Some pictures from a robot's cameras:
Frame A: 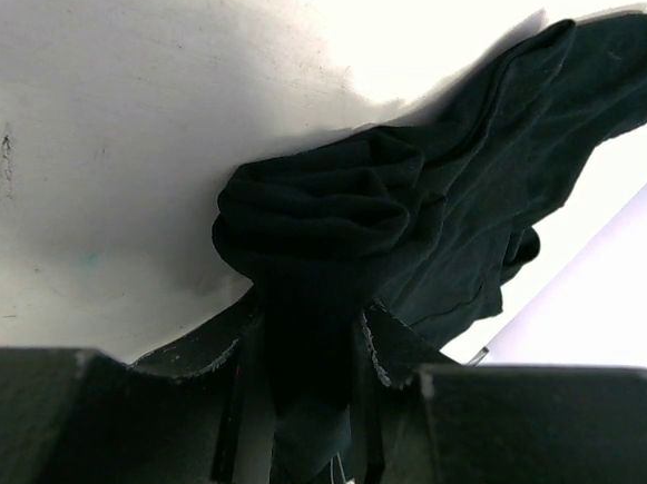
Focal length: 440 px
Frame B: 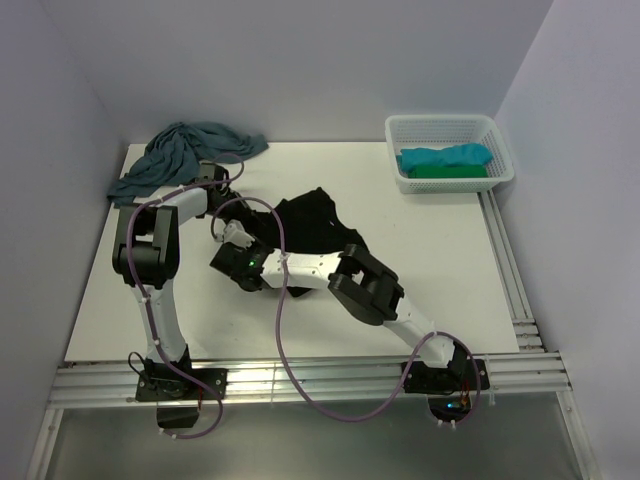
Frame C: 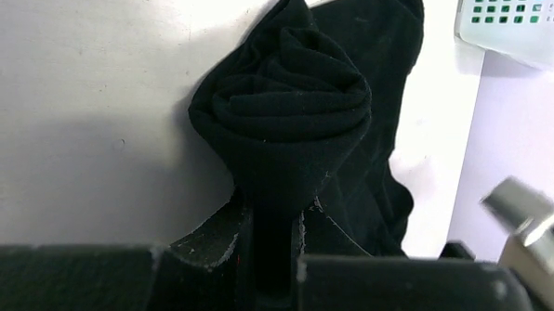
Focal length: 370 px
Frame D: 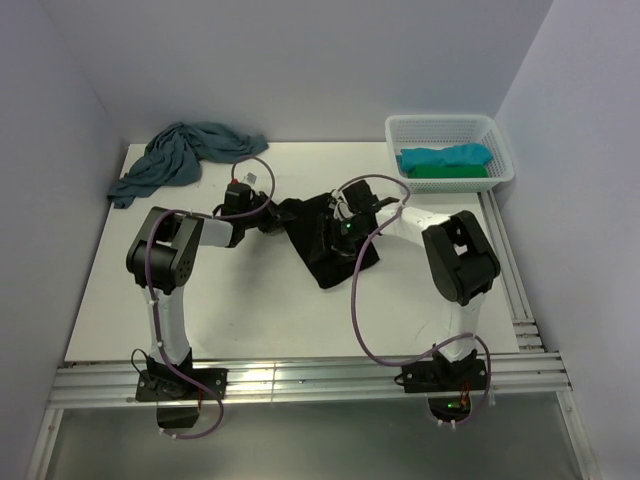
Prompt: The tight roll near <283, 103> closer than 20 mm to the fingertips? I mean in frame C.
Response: no

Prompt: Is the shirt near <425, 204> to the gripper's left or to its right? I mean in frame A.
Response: Right.

